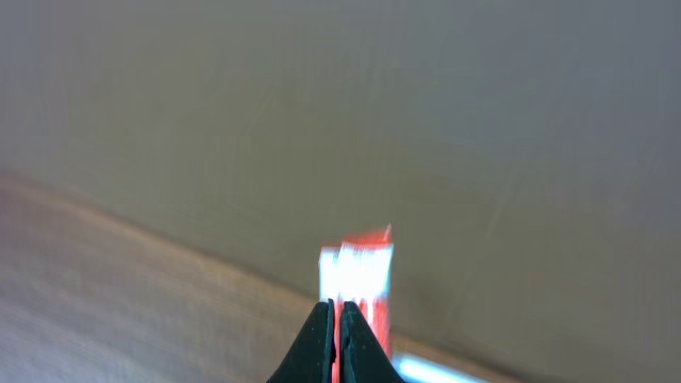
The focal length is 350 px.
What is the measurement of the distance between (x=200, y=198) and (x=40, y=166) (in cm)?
20.8

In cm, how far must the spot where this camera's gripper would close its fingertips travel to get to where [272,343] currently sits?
16.8

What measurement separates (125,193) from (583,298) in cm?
35.6

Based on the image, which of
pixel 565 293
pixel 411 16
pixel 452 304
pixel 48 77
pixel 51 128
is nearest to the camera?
pixel 411 16

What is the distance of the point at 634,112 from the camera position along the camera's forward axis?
0.142 meters

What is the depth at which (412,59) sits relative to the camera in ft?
0.548

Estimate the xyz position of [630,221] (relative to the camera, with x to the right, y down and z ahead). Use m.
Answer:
(0.139, 0.015, 0.162)

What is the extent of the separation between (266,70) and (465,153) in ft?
0.397

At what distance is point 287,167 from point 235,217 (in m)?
0.072

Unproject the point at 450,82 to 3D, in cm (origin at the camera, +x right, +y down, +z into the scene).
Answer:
(5.4, -5.2, 16.5)

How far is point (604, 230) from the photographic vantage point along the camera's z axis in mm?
168

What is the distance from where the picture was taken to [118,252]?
0.296 m

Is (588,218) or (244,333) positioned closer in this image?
(588,218)

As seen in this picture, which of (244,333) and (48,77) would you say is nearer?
(244,333)

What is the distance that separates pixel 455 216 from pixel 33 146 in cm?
39.6

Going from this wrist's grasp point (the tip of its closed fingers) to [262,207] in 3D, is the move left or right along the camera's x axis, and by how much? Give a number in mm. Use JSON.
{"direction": "left", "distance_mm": 55}

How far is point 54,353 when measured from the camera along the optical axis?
217 millimetres

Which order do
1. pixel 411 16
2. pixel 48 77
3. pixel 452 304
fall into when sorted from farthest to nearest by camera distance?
1. pixel 48 77
2. pixel 452 304
3. pixel 411 16

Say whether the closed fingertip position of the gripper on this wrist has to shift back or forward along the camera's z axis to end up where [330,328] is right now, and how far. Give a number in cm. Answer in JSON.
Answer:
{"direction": "back", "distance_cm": 1.8}

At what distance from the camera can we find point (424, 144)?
0.184 m

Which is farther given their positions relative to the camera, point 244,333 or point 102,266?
point 102,266

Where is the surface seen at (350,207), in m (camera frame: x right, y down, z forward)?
(0.008, 0.011, 0.222)

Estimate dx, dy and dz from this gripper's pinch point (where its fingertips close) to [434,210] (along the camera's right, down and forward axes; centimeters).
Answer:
(5.6, -2.3, 10.5)

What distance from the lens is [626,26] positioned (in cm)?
13.1

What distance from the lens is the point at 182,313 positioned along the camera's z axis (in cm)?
25.2

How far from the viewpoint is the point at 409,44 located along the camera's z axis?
0.164 meters

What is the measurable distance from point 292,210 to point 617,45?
0.192m
